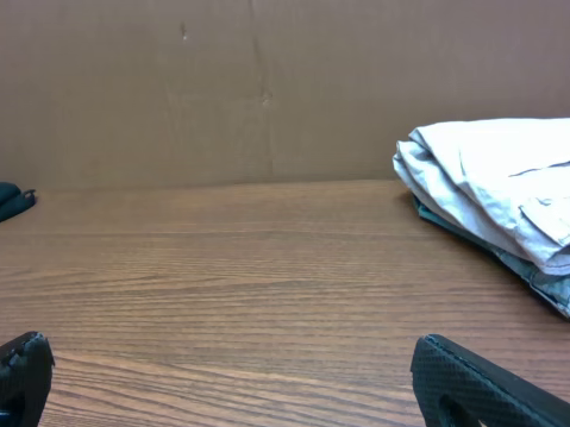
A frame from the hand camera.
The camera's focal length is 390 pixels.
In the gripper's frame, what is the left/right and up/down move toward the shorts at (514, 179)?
Move 24.9 cm right and 4.2 cm down.
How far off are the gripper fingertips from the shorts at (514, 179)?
That's about 35.5 cm.
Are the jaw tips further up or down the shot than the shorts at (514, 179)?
In the shot, the jaw tips appear further down.
